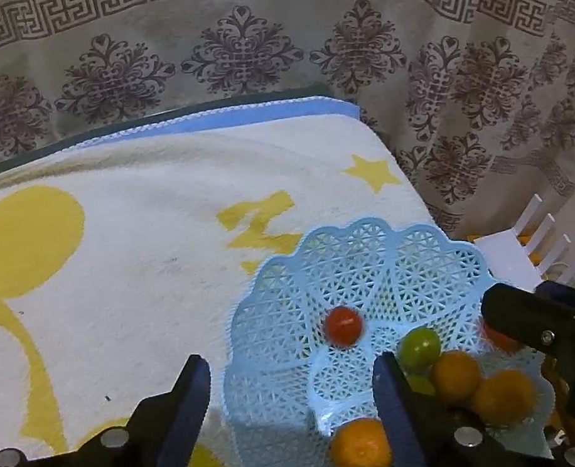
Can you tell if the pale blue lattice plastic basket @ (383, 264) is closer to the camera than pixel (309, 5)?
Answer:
Yes
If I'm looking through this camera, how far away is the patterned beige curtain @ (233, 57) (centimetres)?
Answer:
Depth: 43.0 centimetres.
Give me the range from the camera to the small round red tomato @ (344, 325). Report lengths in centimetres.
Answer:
About 25.3 centimetres.
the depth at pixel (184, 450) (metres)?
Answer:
Roughly 0.087 metres.
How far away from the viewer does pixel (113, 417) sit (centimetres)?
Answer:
Somewhere near 22.7 centimetres.
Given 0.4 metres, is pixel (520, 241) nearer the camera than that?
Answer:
No
